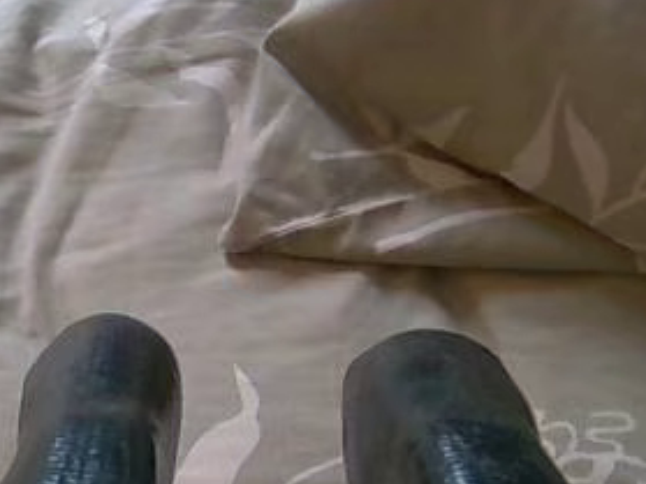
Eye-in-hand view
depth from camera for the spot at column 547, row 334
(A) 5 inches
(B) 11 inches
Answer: (B)
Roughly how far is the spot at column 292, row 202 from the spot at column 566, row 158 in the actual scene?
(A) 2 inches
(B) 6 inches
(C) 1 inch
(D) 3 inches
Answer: (D)
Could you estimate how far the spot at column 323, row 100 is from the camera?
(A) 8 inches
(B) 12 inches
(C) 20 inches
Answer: (B)
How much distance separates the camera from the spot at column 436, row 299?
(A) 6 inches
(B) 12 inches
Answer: (B)
